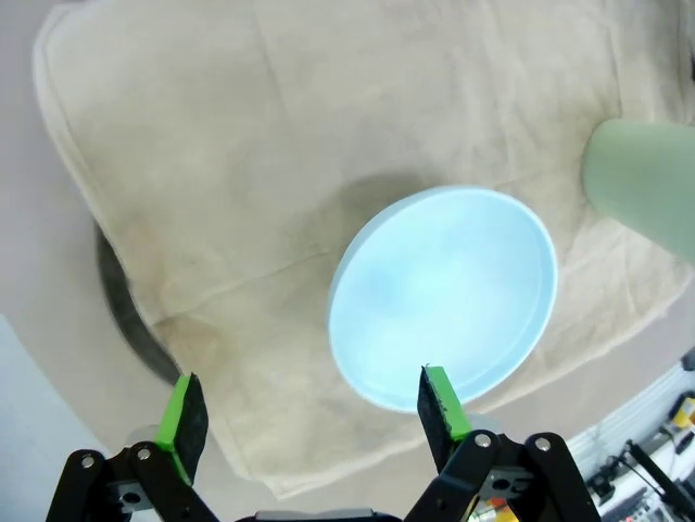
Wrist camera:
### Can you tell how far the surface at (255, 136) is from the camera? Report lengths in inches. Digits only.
7

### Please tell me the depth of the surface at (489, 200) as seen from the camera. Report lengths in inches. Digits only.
6

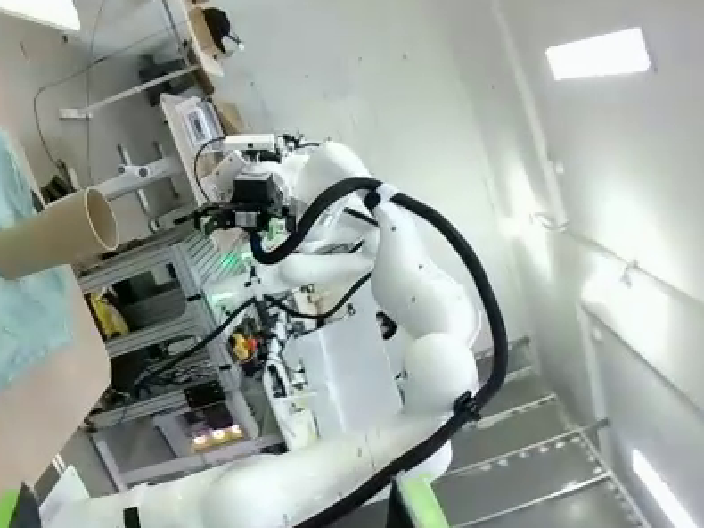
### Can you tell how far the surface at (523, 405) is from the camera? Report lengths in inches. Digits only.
195

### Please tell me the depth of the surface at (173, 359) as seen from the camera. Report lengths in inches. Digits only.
103

